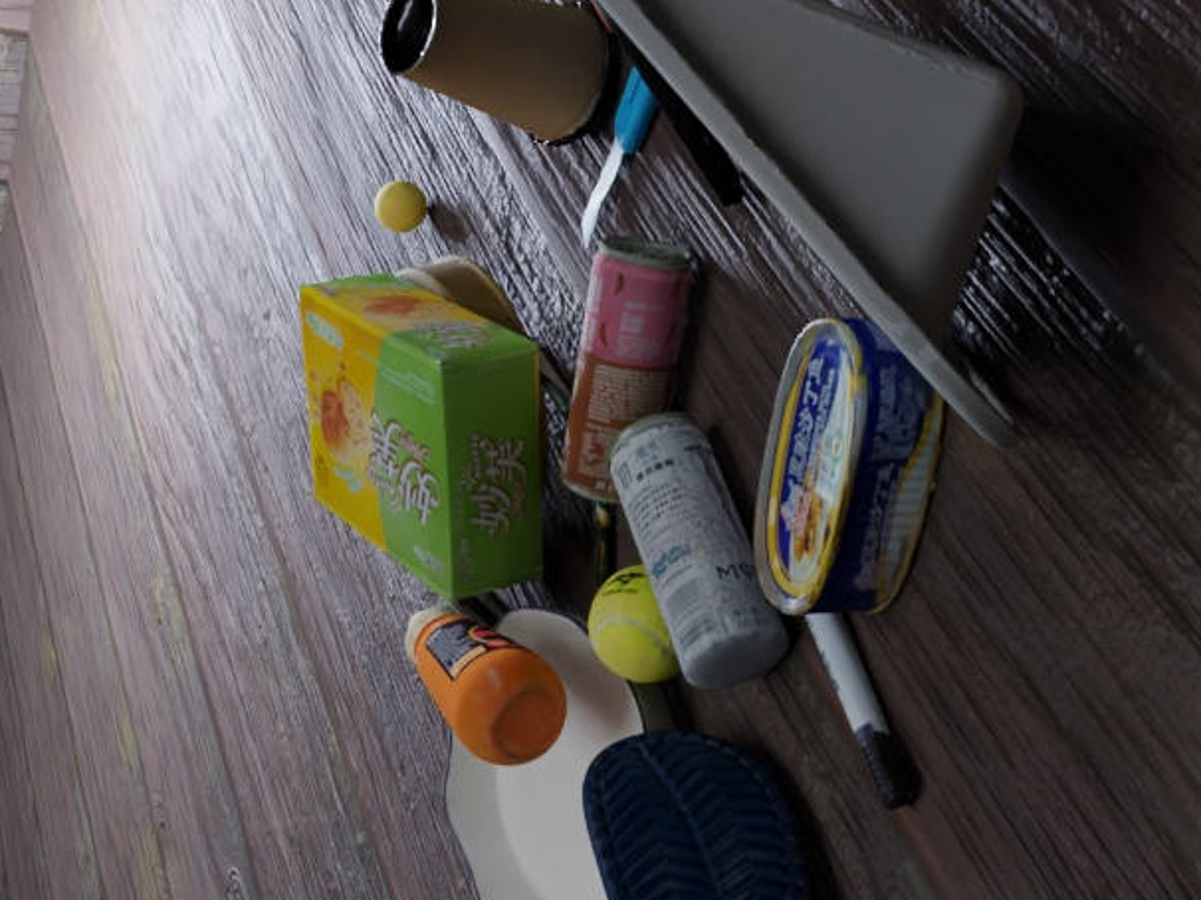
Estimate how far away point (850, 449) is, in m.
0.836
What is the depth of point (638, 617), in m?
0.980
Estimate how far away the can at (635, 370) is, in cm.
104.7
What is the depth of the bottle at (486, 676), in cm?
108.2
